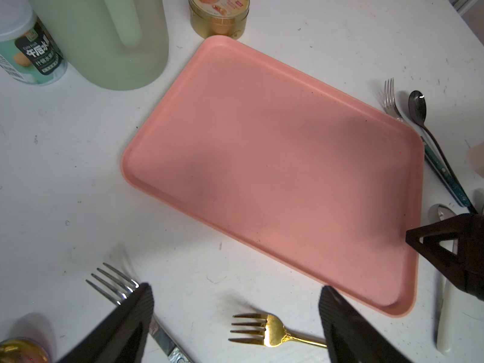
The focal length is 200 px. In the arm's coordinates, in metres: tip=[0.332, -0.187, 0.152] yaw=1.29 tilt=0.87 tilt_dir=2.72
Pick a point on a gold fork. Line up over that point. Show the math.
Gold fork: pixel (270, 329)
Going straight down, the gripper lands at: (217, 277)
Error right in the image: about 0.057 m
Error up in the image: about -0.048 m
Image right, in the arm's axes = (cos(yaw), sin(yaw)) = (cos(1.29), sin(1.29)) = (0.277, 0.961)
Image up, in the arm's axes = (-sin(yaw), cos(yaw)) = (-0.961, 0.277)
Move = error right * image right + error up * image up = 0.057 * (0.277, 0.961) + (-0.048) * (-0.961, 0.277) = (0.062, 0.041) m
New position = tip + move = (0.332, -0.187) + (0.062, 0.041) = (0.394, -0.146) m
Distance to move = sqrt(0.062^2 + 0.041^2) = 0.074 m
Lined up before moving (within 0.02 m)? 0.074 >= 0.02, so no
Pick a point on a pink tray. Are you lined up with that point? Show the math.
Pink tray: pixel (256, 149)
Going straight down, the gripper lands at: (217, 277)
Error right in the image: about 0.048 m
Error up in the image: about 0.151 m
Image right, in the arm's axes = (cos(yaw), sin(yaw)) = (cos(1.29), sin(1.29)) = (0.277, 0.961)
Image up, in the arm's axes = (-sin(yaw), cos(yaw)) = (-0.961, 0.277)
Move = error right * image right + error up * image up = 0.048 * (0.277, 0.961) + 0.151 * (-0.961, 0.277) = (-0.132, 0.088) m
New position = tip + move = (0.332, -0.187) + (-0.132, 0.088) = (0.200, -0.099) m
Distance to move = sqrt((-0.132)^2 + 0.088^2) = 0.159 m
Lined up (within 0.02 m)? 0.159 >= 0.02, so no
